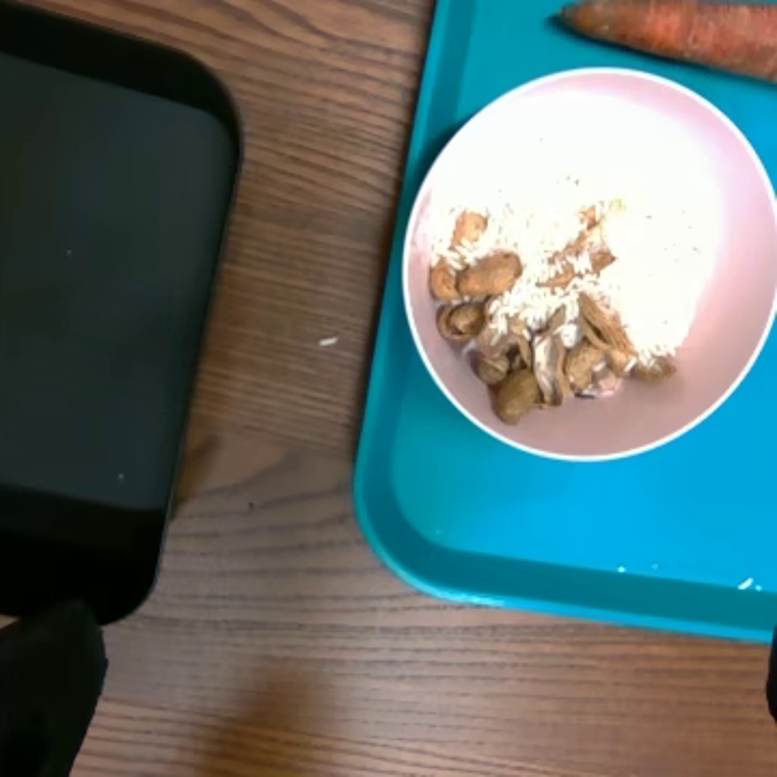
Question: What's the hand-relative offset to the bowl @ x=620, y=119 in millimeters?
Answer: right 58, then up 52, then forward 164

